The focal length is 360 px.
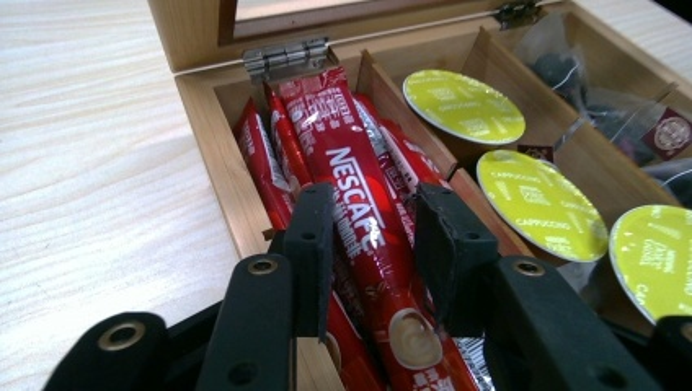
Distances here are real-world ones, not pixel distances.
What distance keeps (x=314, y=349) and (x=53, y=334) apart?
0.133 meters

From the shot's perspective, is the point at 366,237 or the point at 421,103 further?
the point at 421,103

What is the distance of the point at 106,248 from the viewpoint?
0.171m

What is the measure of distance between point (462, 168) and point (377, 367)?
0.072m

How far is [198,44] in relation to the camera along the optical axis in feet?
0.393

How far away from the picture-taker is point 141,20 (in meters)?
0.274

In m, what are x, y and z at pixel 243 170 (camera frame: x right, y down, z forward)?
(-0.033, -0.008, 0.115)

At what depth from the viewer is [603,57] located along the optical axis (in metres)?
0.196

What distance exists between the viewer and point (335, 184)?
4.38 inches

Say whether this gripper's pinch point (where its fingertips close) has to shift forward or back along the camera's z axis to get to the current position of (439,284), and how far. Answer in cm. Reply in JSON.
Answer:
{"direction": "back", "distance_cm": 3.8}

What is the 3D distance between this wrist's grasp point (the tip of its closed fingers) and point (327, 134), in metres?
0.034

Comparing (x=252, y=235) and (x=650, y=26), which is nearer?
(x=252, y=235)

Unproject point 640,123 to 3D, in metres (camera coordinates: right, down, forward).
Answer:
(0.142, -0.035, 0.169)

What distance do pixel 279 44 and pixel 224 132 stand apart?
47 mm

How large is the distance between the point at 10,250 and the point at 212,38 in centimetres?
14.5

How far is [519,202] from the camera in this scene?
121 mm

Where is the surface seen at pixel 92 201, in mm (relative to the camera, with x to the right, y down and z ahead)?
(-133, 3, 184)

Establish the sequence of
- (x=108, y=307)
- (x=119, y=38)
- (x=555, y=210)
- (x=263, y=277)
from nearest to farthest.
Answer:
1. (x=263, y=277)
2. (x=555, y=210)
3. (x=108, y=307)
4. (x=119, y=38)

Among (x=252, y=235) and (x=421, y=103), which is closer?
(x=252, y=235)

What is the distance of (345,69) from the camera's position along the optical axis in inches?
6.15

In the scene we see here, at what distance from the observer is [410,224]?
108 mm

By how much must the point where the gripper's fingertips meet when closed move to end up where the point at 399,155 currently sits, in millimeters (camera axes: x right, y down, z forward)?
(8, -21, 7)

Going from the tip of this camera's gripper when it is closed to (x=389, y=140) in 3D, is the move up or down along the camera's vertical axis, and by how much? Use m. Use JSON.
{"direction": "up", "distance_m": 0.026}

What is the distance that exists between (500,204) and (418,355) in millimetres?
60

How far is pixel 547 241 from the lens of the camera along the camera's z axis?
11.2 centimetres

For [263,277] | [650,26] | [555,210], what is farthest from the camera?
[650,26]

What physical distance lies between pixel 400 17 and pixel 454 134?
0.221 ft
